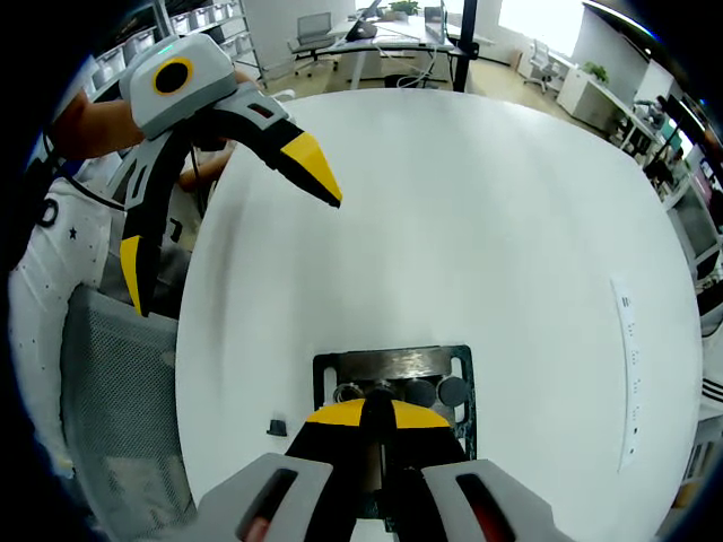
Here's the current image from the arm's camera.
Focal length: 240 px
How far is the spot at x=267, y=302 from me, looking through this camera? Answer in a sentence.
The spot at x=267, y=302 sits 22.7 cm from the camera.
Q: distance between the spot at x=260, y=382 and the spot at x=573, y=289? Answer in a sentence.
Measured point to point, the spot at x=260, y=382 and the spot at x=573, y=289 are 35.9 cm apart.
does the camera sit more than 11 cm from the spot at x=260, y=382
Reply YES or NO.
YES
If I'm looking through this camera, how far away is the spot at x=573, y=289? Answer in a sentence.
Looking through the camera, the spot at x=573, y=289 is about 21.3 cm away.
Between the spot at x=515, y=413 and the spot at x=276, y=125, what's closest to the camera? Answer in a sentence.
The spot at x=515, y=413 and the spot at x=276, y=125 differ in depth, and the closer of them is the spot at x=276, y=125.
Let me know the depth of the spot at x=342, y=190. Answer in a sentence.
The spot at x=342, y=190 appears at a camera distance of 27.2 cm.
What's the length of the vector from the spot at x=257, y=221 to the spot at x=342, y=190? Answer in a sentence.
Taking depth into account, the spot at x=257, y=221 and the spot at x=342, y=190 are 11.2 cm apart.
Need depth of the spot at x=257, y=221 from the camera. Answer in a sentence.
Seen from the camera, the spot at x=257, y=221 lies at a depth of 26.4 cm.
